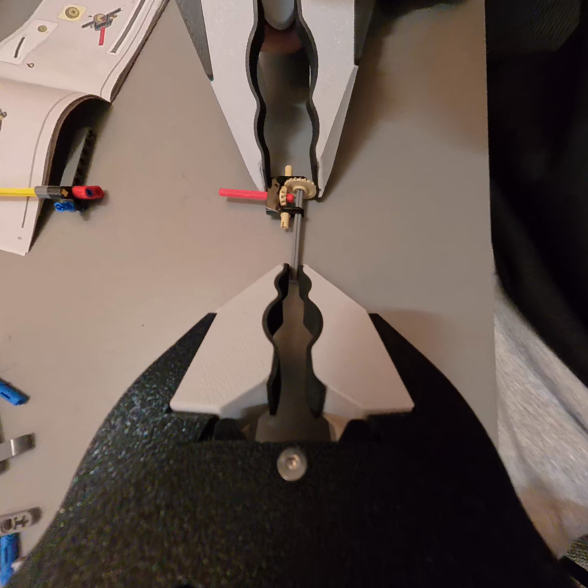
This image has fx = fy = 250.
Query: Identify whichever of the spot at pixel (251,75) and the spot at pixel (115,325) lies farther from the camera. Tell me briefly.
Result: The spot at pixel (115,325), by depth.
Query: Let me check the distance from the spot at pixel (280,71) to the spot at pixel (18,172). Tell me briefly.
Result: Looks like 19.3 centimeters.
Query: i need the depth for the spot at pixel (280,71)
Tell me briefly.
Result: Roughly 19.2 centimeters from the viewpoint.
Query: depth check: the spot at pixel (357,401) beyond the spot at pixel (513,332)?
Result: no
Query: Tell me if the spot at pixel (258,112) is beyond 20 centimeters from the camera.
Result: no
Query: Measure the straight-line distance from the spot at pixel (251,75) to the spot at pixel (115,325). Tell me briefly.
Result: roughly 15.7 centimeters
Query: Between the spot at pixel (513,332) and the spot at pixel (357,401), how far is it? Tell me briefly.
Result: Around 20.2 centimeters.
